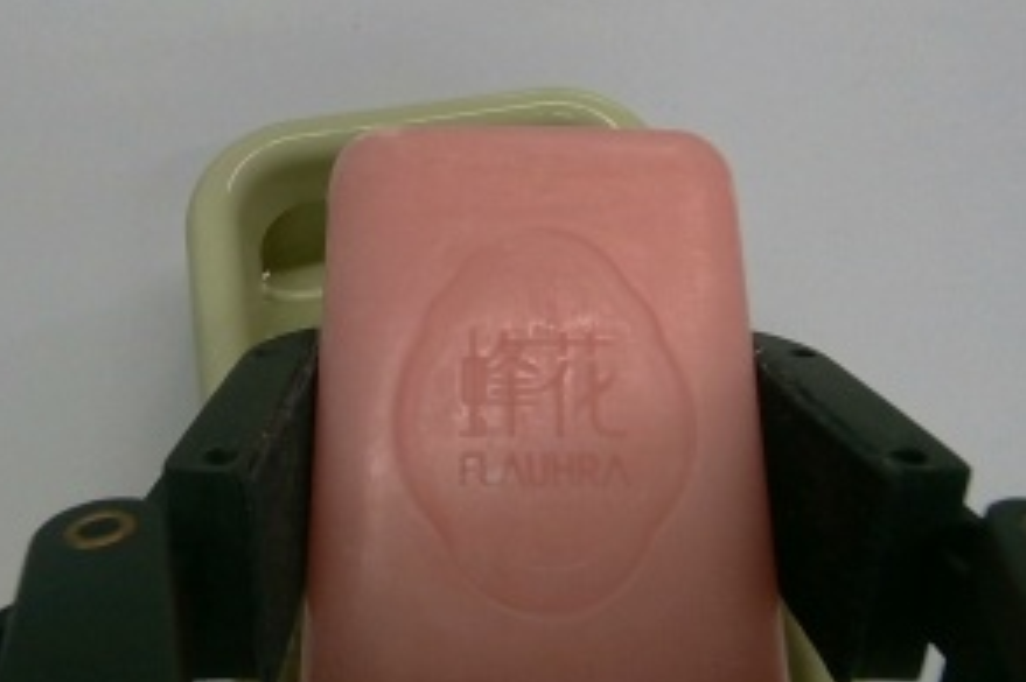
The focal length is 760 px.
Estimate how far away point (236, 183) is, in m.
0.127
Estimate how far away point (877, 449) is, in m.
0.070
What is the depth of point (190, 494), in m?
0.068
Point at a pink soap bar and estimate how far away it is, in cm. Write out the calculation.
Pixel: (544, 599)
Opposite edges: (316, 445), (758, 445)
Apparent size = 758 − 316 = 442 px
Real size ≈ 4.8 cm
Depth = focal length × real size ÷ apparent size = 760 × 4.8 ÷ 442 = 8.3 cm
